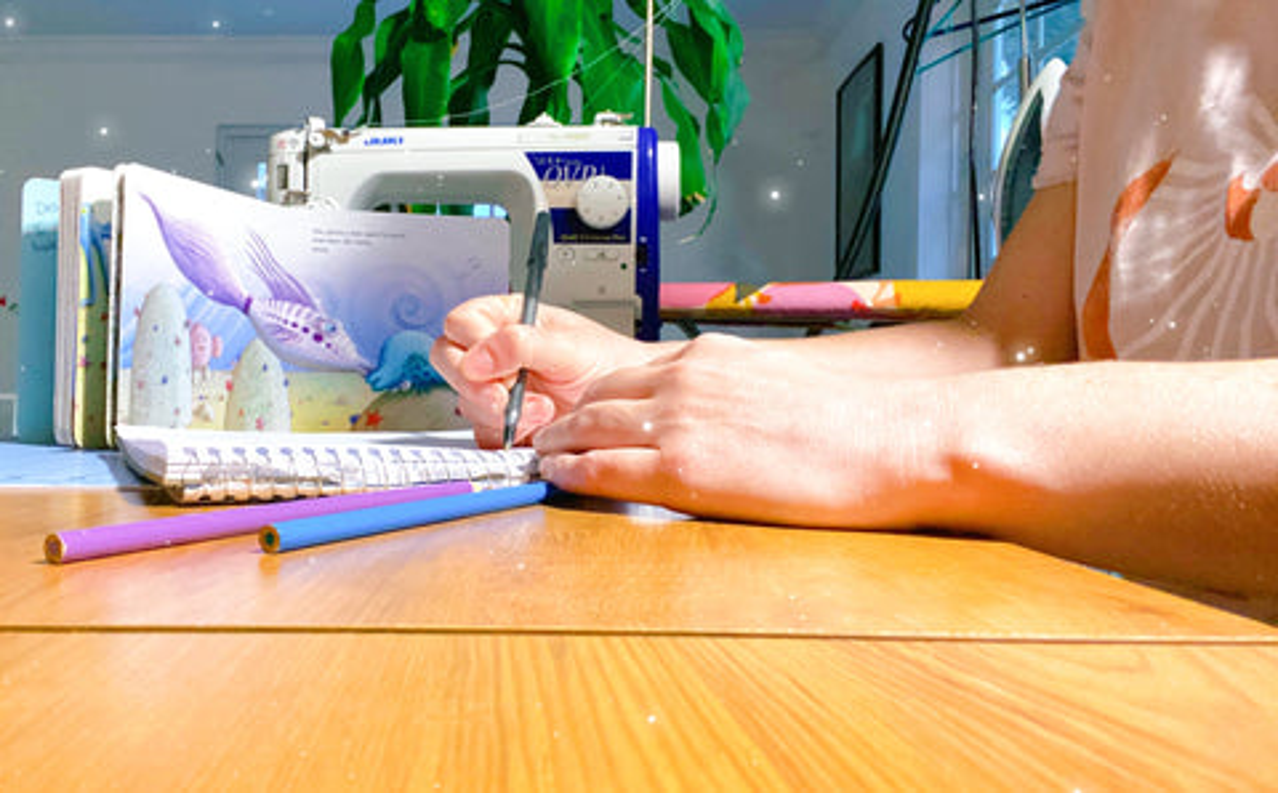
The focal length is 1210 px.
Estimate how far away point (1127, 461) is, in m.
0.386
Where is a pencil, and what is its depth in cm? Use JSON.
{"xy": [222, 520], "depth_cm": 37.6}
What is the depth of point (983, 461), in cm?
40.5
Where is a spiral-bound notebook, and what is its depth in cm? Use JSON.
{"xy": [310, 464], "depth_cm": 45.1}
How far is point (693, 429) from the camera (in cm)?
44.4
